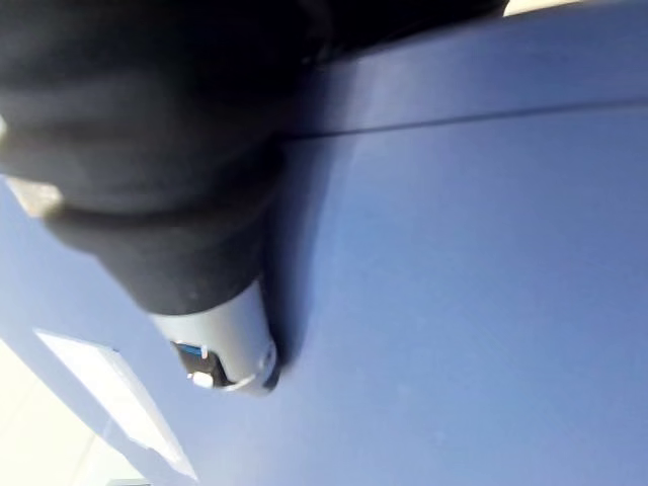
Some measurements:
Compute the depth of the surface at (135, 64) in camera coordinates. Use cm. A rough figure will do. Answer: 7 cm.
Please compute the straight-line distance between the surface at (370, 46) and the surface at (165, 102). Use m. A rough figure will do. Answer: 0.06 m.
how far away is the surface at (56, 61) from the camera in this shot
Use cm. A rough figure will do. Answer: 7 cm.
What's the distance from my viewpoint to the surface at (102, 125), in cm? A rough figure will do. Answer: 8 cm.
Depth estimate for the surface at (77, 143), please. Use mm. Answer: 86 mm.
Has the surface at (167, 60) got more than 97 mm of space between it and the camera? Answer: No.
